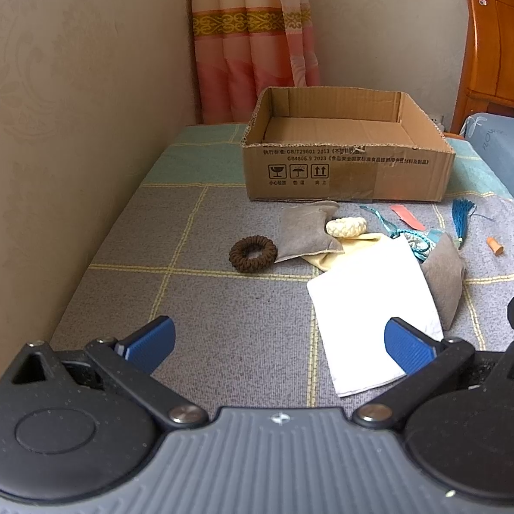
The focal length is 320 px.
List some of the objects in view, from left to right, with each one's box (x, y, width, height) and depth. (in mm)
- brown hair tie: [229, 236, 48, 38], 313 mm
- cardboard box: [242, 87, 213, 115], 337 mm
- gray fabric pouch: [275, 201, 68, 62], 321 mm
- white cloth: [307, 235, 136, 161], 255 mm
- cream knitted object: [326, 217, 41, 21], 299 mm
- red paper strip: [390, 204, 36, 27], 367 mm
- gray fabric pouch: [421, 234, 44, 97], 249 mm
- blue tassel: [452, 199, 23, 49], 365 mm

